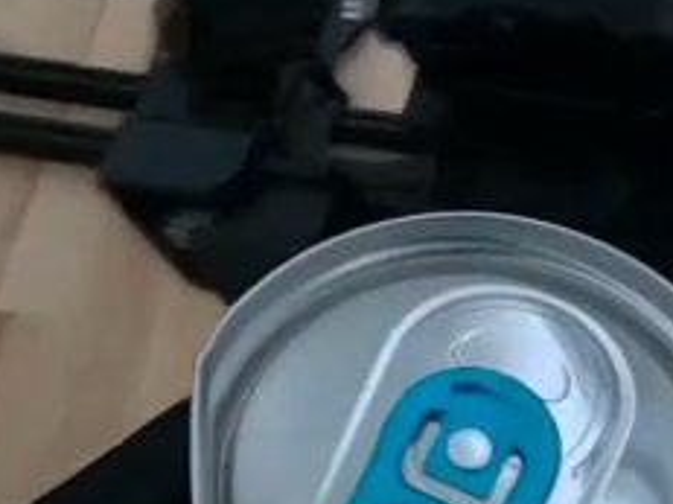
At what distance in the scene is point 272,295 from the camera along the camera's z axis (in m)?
0.092

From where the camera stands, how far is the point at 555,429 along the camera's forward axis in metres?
0.082

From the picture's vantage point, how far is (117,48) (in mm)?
683

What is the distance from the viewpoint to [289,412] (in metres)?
0.088

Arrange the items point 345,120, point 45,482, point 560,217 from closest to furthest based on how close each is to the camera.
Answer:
point 560,217
point 45,482
point 345,120

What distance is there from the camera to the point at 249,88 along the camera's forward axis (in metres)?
0.561

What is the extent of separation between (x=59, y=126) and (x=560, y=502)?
1.906 feet

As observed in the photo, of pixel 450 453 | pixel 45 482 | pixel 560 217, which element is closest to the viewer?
pixel 450 453

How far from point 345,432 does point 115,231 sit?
1.714 ft

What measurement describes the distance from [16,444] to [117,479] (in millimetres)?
447

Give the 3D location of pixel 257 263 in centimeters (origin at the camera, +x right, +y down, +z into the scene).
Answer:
(-1.5, 0.2, 18.3)

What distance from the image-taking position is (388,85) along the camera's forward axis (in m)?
0.698

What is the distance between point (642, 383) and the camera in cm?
8.8

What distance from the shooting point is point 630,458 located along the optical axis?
84mm

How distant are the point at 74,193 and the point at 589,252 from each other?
547mm

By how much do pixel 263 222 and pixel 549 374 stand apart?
10.9 cm

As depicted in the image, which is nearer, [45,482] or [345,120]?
[45,482]

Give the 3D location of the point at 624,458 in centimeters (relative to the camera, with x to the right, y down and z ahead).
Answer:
(2.6, 1.9, 8.3)

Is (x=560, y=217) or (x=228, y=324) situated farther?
(x=560, y=217)

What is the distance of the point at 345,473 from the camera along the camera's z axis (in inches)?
3.30

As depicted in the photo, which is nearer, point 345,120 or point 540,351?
point 540,351

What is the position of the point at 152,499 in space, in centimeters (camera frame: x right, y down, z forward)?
(-1.5, 2.0, 7.6)

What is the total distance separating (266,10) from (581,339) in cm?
45.4
